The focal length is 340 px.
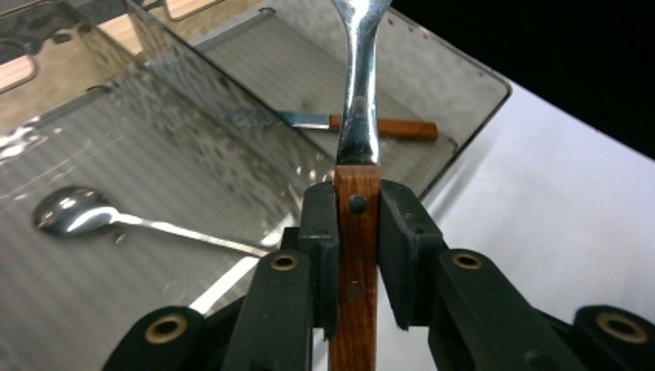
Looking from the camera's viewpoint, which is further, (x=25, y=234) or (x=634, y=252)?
(x=634, y=252)

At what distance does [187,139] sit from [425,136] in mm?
200

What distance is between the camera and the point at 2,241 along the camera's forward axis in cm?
21.2

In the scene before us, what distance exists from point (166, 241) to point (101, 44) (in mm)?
144

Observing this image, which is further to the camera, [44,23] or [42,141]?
[42,141]

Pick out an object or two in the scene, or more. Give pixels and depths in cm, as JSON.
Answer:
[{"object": "spoon", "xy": [85, 212], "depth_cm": 22.2}]

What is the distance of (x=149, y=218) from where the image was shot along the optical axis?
234 mm

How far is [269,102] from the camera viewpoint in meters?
0.304

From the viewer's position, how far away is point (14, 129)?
251mm

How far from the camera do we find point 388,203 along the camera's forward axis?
87 mm

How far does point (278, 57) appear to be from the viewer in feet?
1.095

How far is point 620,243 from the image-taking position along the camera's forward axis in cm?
28.7

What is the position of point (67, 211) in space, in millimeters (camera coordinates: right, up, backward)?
(-172, -17, -219)

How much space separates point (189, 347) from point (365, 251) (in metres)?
0.051

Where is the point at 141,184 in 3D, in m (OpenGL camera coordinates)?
(-0.137, 0.001, -0.246)

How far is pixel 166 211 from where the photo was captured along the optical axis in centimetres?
23.9

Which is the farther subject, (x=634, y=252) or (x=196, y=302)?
(x=634, y=252)

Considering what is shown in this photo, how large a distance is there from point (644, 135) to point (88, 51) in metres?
0.673
